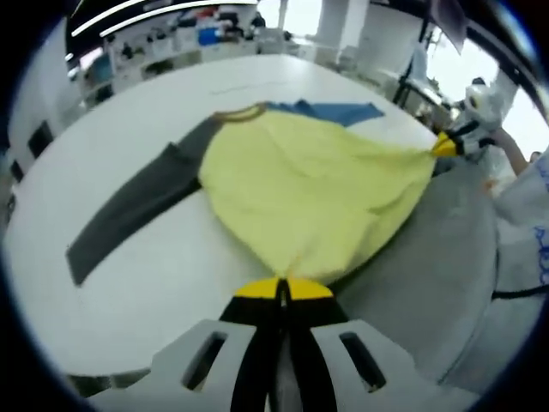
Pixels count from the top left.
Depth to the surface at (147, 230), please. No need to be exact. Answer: 21 cm.
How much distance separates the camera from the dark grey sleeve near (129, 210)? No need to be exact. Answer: 22 cm.
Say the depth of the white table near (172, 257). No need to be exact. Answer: 20 cm.
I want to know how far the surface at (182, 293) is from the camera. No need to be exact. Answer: 17 cm.
